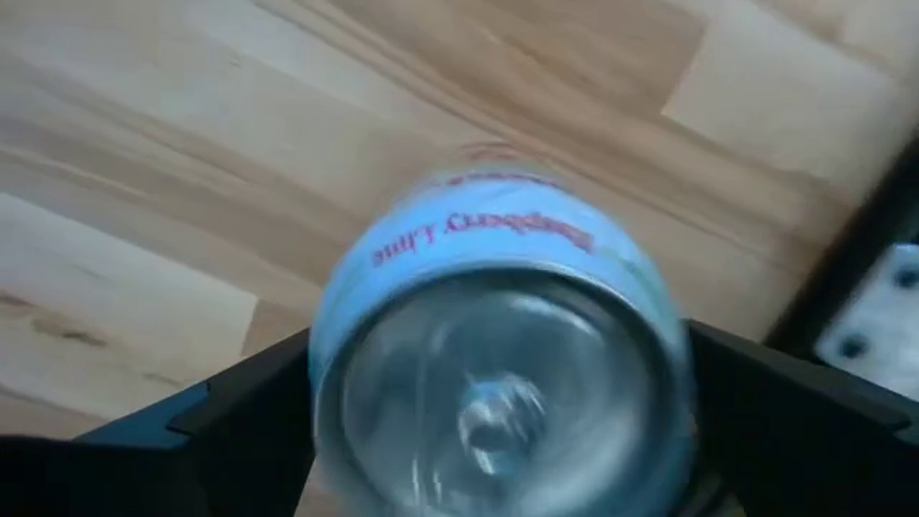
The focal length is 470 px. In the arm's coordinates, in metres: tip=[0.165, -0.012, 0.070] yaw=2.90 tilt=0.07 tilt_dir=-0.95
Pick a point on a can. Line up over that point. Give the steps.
Can: at (503, 372)
Where the gripper would land: (513, 338)
Error right in the picture ≈ -0.003 m
Error up in the picture ≈ 0.008 m (measured in the arm's xy plane; from this camera angle, the point appears below the landing spot)
Picture right, in the arm's axes = (cos(yaw), sin(yaw)) = (cos(2.90), sin(2.90)) = (-0.971, 0.239)
Picture up, in the arm's axes = (-sin(yaw), cos(yaw)) = (-0.239, -0.971)
Move = error right * picture right + error up * picture up = -0.003 * (-0.971, 0.239) + 0.008 * (-0.239, -0.971) = (0.001, -0.008) m
New position = tip + move = (0.165, -0.012) + (0.001, -0.008) = (0.166, -0.020) m
Length of the move = sqrt(0.001^2 + (-0.008)^2) = 0.008 m
Lined up already (within 0.02 m)? 0.008 < 0.02, so yes
